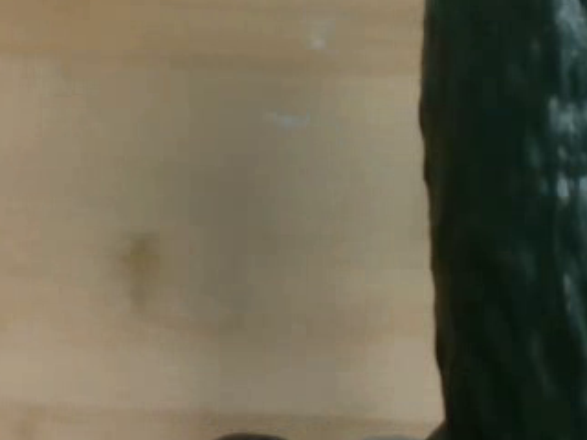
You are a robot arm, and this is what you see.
Depth order question: does the cucumber located at <564, 187> come after the cutting board located at <81, 244> going away from the camera? Answer: no
Give the depth of the surface at <331, 171> relative to the camera. Answer: Measured from the camera, the surface at <331, 171> is 30.1 cm away.
Checking: how far is the surface at <206, 299> from my camera right now? Answer: From the lens, the surface at <206, 299> is about 29.6 cm away.
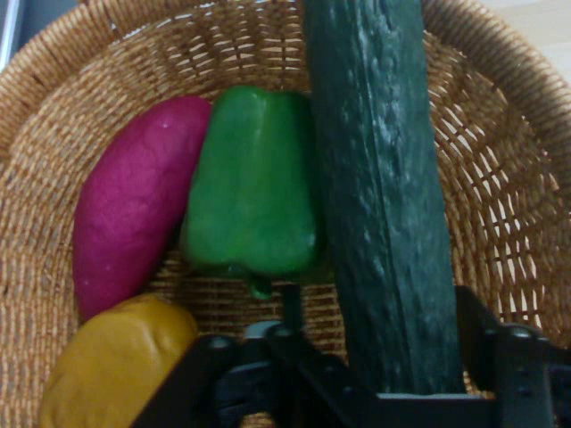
Depth order question: does the magenta fruit located at <134, 205> come after the long dark green cucumber located at <384, 178> going away from the camera? Answer: yes
Give the depth of the woven basket located at <499, 178> relative to the camera. Answer: Measured from the camera, the woven basket located at <499, 178> is 22.0 cm away.
Checking: how far is the green pepper located at <254, 188> from my camera right now? Answer: From the lens, the green pepper located at <254, 188> is about 20.9 cm away.
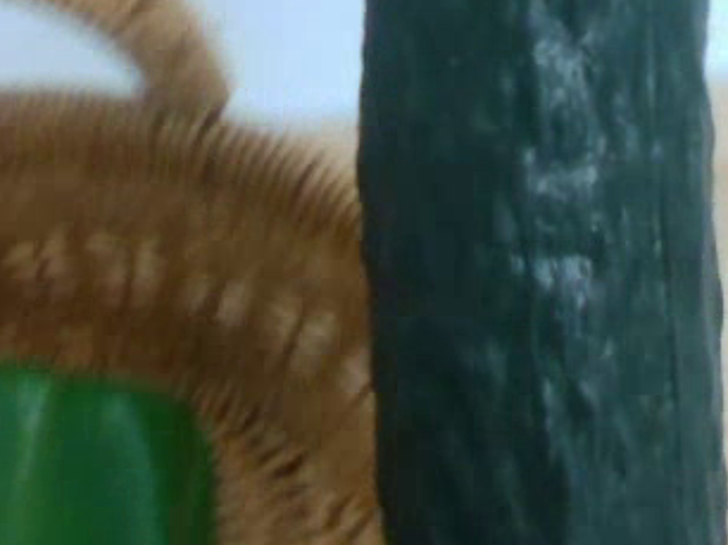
Depth order question: does the green pepper located at <41, 541> come after the cucumber located at <543, 270> going away from the camera? Answer: yes
Give the depth of the surface at <34, 486> relative to the camera. Answer: Measured from the camera, the surface at <34, 486> is 28.2 cm away.
Checking: how far is the surface at <279, 141> from my camera right now? Answer: From the lens, the surface at <279, 141> is about 29.1 cm away.
